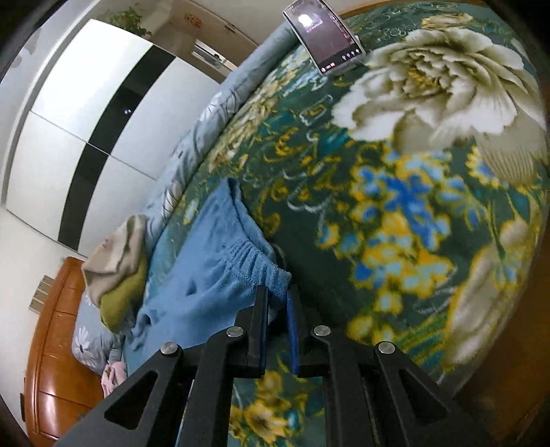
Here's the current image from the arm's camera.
the elastic waistband @ x=254, y=265 vs point x=121, y=269 farther ... Point x=121, y=269.
camera-to-point x=137, y=290 distance ... 55.7 cm.
direct distance the elastic waistband @ x=254, y=265–point x=137, y=290 ... 59.8 cm.
point x=347, y=149 depth ... 16.2 cm.
point x=277, y=85 distance from viewpoint ... 38.2 cm.
point x=121, y=133 or point x=202, y=351 in front ... Point x=202, y=351.
